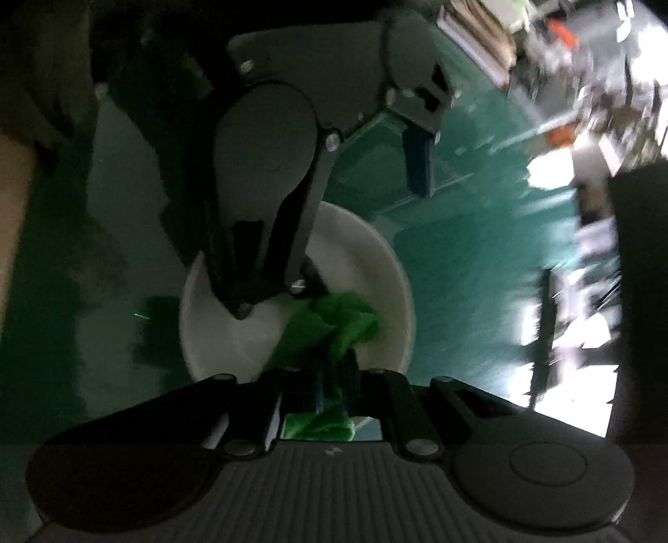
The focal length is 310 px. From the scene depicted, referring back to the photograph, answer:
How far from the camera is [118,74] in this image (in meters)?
0.150

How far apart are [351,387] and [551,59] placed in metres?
0.645

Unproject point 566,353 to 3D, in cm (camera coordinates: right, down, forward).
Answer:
(35.2, 10.4, 35.6)

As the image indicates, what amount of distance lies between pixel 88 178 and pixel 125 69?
0.094 m

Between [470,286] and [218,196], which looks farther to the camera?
[470,286]

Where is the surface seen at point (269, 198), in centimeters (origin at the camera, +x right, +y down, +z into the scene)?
(-2.2, -3.1, 11.1)

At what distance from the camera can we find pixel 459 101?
0.324 meters

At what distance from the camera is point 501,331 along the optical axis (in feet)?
0.999

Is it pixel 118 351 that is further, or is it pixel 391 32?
pixel 118 351

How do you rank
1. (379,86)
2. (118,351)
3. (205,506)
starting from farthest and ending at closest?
(118,351) → (379,86) → (205,506)

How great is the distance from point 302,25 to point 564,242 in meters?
0.551

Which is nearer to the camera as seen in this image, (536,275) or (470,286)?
(470,286)

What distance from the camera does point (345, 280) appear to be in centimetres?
18.3

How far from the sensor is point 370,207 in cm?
23.7

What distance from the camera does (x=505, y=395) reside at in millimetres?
303

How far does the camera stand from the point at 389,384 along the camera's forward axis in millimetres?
87

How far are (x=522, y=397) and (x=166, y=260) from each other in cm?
40.5

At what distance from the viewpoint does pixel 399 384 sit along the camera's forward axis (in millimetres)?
87

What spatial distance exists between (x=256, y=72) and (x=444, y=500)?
0.115m

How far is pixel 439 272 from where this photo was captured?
26.4 centimetres

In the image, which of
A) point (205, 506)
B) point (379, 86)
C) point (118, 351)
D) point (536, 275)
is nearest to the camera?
point (205, 506)

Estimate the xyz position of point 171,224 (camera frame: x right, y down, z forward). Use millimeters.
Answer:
(-95, -35, 169)

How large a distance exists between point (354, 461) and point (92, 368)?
169 mm
